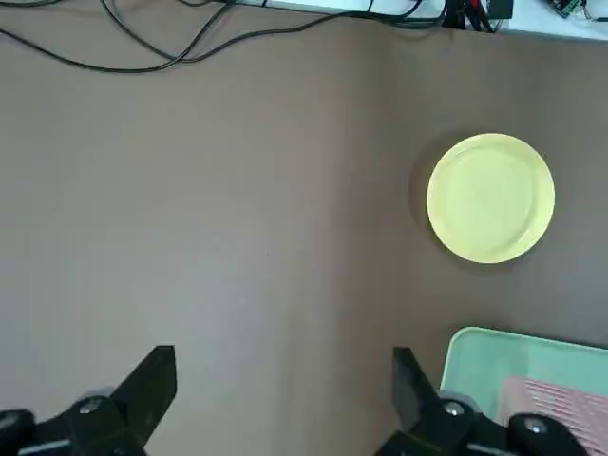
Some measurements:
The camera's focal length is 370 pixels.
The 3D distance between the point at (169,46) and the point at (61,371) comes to 50.7 cm.
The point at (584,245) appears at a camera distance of 54.9 cm.
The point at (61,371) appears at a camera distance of 54.6 cm.
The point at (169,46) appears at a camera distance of 52.6 cm.
